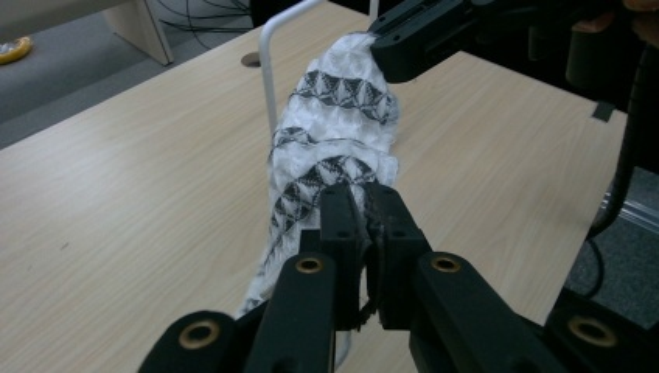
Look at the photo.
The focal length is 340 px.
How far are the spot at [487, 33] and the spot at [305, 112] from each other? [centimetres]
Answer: About 8.4cm.
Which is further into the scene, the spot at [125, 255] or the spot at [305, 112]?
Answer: The spot at [125, 255].
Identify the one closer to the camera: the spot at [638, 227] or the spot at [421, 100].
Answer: The spot at [421, 100].
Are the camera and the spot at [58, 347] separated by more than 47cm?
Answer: No.
